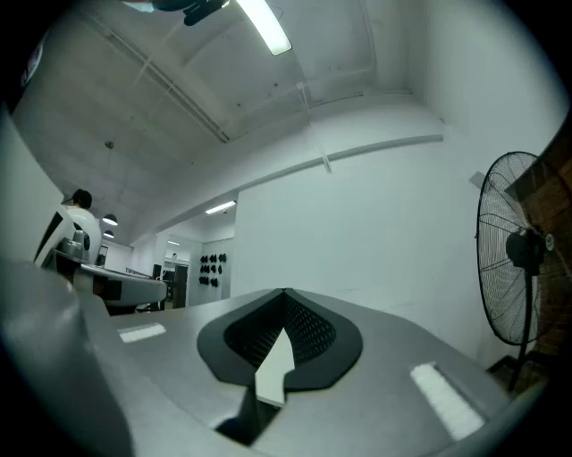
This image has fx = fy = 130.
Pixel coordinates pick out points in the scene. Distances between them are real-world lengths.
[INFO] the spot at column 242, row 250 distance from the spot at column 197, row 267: 4.21 m
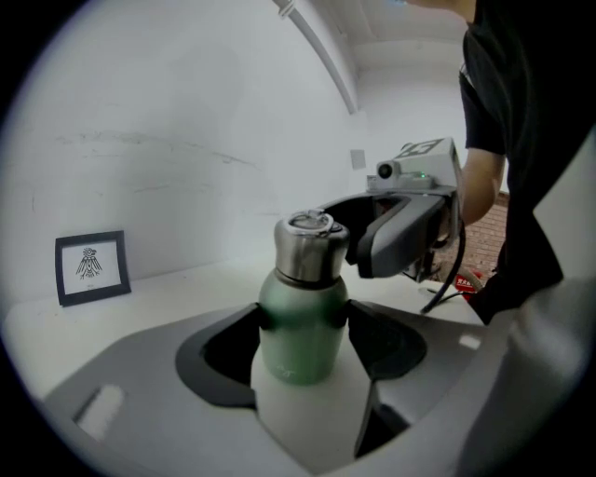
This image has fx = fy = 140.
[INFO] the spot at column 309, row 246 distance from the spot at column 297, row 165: 0.60 m
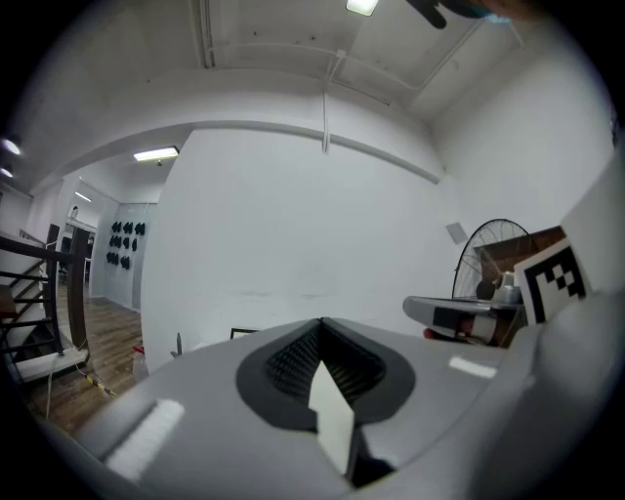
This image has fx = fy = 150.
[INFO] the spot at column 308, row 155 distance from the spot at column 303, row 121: 0.32 m
